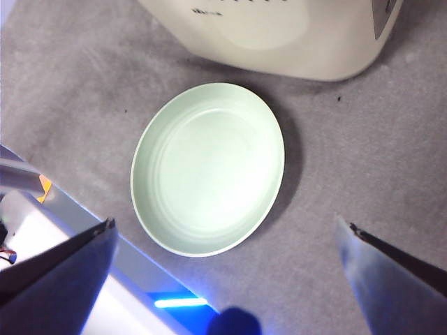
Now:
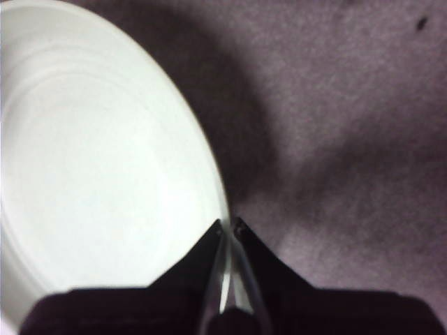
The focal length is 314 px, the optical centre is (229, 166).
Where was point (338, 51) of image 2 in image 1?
[313, 109]
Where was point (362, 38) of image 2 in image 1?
[320, 104]
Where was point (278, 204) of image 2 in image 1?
[295, 167]
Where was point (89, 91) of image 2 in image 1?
[210, 131]
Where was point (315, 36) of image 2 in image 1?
[304, 105]
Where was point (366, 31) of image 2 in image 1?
[322, 102]
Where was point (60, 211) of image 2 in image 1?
[185, 189]
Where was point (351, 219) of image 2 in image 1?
[325, 167]
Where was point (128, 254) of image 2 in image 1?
[221, 205]
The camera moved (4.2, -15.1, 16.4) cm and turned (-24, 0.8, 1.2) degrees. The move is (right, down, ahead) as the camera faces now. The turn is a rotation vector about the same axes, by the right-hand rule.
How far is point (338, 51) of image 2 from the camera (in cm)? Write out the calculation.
Match in image 1: (313, 109)
Lens distortion: small
Without the rotation = (313, 109) rotated by (24, -0.8, -1.2) degrees = (321, -50)
Parallax in y = -50 - 51 = -101 px
Pixels from centre = -50 - 166 = -216 px
Depth = (focal length * move down - pixels from centre * move ahead) / parallax = (314 * (-15.1) - (-216) * 16.4) / (-101) = (-4741.4 - (-3542.4)) / (-101) = -1199 / (-101) = 11.9 cm
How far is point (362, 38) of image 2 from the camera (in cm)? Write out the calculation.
Match in image 1: (320, 104)
Lens distortion: small
Without the rotation = (320, 104) rotated by (24, -0.8, -1.2) degrees = (330, -57)
Parallax in y = -57 - 38 = -95 px
Pixels from centre = -57 - 166 = -223 px
Depth = (focal length * move down - pixels from centre * move ahead) / parallax = (314 * (-15.1) - (-223) * 16.4) / (-95) = (-4741.4 - (-3657.2)) / (-95) = -1084.2 / (-95) = 11.4 cm
